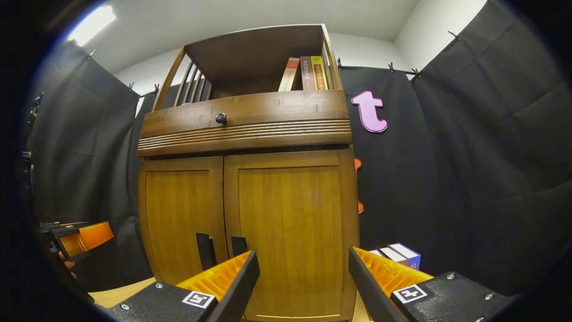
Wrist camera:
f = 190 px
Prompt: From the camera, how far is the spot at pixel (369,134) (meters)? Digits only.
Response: 0.895

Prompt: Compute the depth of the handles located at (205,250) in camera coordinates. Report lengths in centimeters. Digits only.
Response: 34.0

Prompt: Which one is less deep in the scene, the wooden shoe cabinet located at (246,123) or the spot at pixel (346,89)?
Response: wooden shoe cabinet located at (246,123)

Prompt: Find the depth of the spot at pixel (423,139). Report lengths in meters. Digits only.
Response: 0.837

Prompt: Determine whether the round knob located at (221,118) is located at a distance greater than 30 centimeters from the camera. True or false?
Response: true

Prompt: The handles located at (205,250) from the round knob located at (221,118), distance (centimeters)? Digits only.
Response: 33.4

